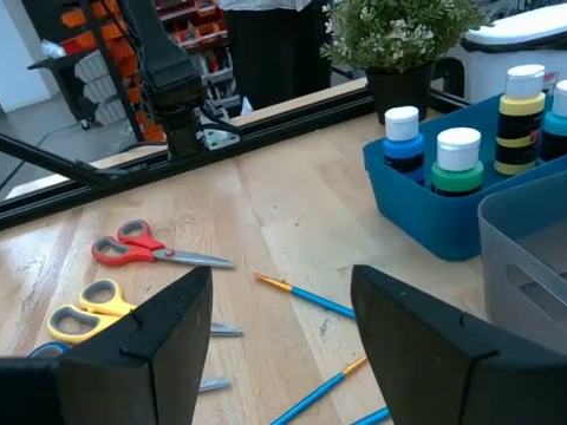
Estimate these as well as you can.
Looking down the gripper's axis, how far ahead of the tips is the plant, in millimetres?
Approx. 373 millimeters.
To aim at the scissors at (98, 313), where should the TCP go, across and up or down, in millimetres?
146 millimeters left / 153 millimeters down.
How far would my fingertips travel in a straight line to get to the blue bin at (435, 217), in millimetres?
Approx. 225 millimeters.
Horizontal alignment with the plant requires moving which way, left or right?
Right.
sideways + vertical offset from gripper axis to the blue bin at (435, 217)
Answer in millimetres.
134 millimeters right / 47 millimeters down.
